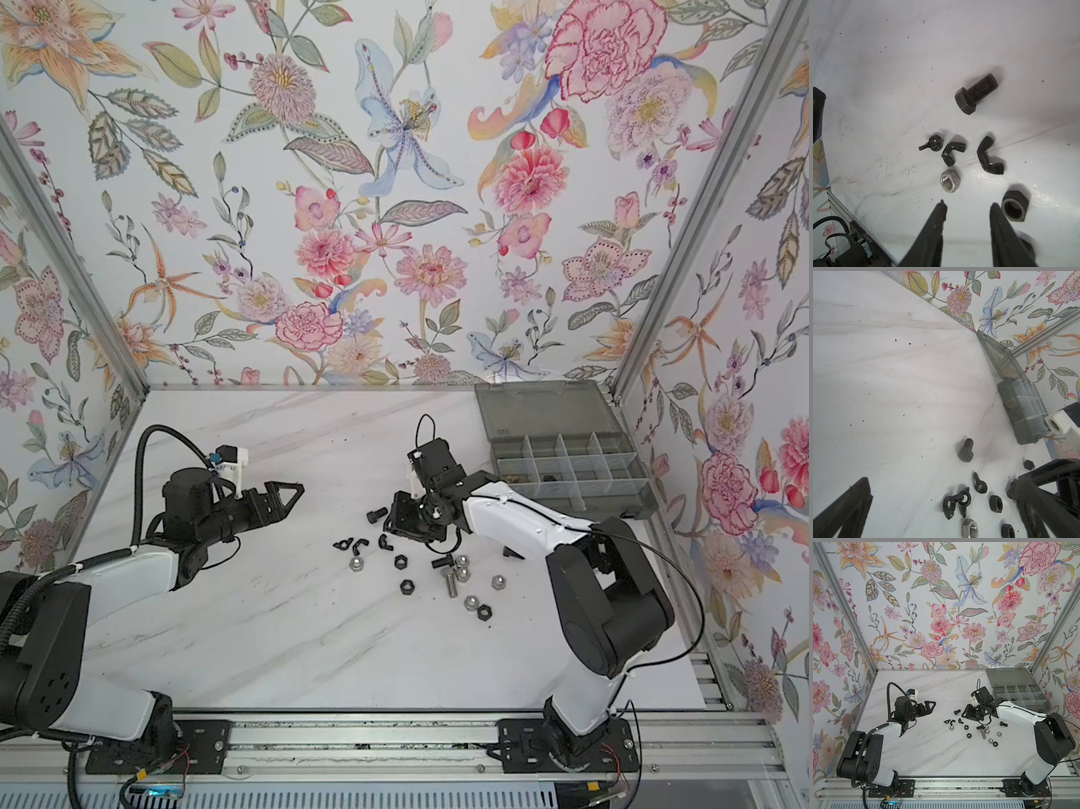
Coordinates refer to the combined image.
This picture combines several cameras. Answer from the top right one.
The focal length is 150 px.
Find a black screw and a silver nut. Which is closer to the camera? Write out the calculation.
Black screw: pixel (976, 93), depth ≈ 14.0 cm
Silver nut: pixel (950, 180), depth ≈ 19.0 cm
Depths: 14.0 < 19.0
Answer: black screw
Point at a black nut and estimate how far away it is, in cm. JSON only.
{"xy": [1014, 206], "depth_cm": 14.3}
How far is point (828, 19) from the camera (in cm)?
32.5
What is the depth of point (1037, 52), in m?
0.12
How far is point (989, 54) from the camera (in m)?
0.14
